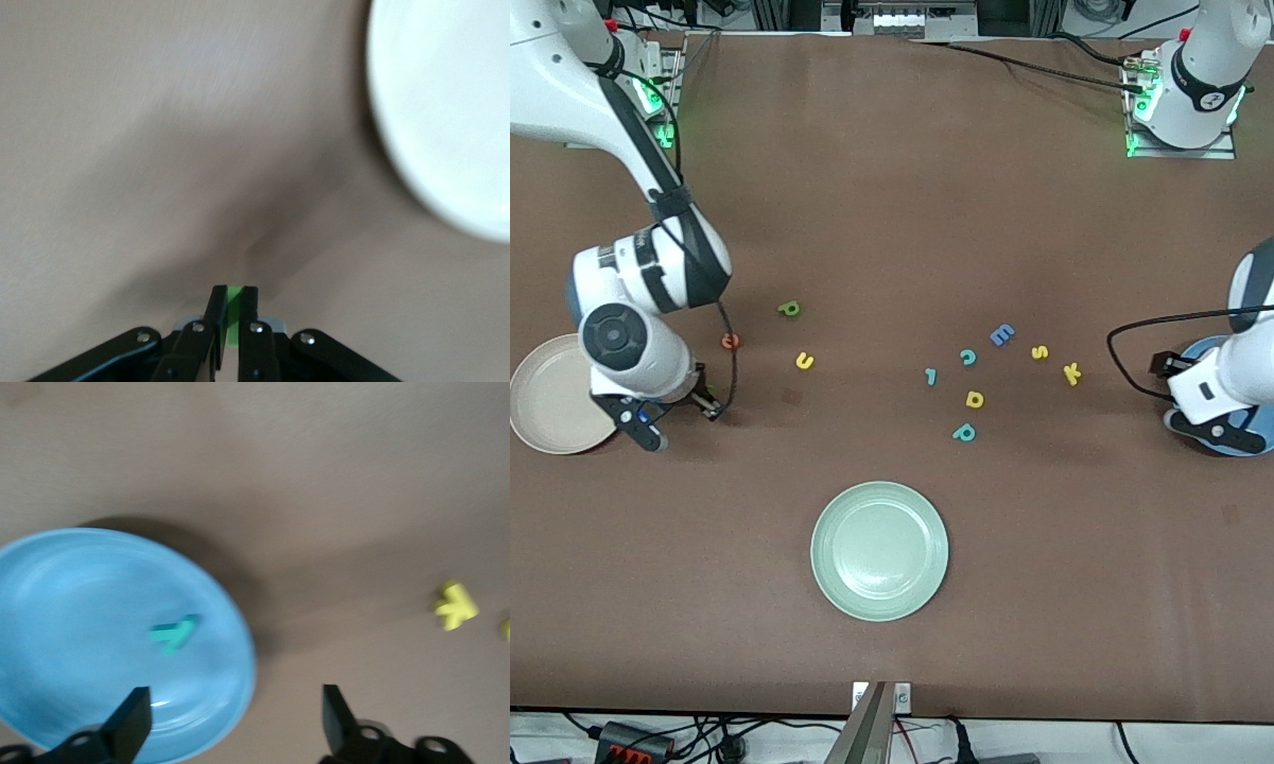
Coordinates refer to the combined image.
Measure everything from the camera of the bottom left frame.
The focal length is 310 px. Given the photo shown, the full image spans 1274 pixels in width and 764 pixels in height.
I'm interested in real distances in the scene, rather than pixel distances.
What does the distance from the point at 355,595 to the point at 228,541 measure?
3.89 inches

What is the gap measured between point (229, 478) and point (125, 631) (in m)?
0.13

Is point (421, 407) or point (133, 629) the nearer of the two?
point (421, 407)

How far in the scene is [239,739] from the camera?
27.2 centimetres

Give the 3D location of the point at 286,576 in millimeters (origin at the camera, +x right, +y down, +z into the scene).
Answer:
(20, 0, 216)

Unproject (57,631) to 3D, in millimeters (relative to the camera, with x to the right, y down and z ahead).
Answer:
(-145, 40, 222)

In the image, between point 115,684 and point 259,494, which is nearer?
point 259,494

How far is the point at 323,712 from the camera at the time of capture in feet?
0.47

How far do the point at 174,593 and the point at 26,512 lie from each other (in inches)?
4.21

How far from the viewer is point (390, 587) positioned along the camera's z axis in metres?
0.22

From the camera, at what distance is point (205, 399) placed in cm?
17.5

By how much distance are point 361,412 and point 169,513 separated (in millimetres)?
131

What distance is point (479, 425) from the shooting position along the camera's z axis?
0.18 m

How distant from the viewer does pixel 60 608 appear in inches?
8.51

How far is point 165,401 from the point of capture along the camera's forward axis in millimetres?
175

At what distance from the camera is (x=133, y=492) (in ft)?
0.64

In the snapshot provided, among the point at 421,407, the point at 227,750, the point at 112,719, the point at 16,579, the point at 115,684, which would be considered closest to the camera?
the point at 112,719
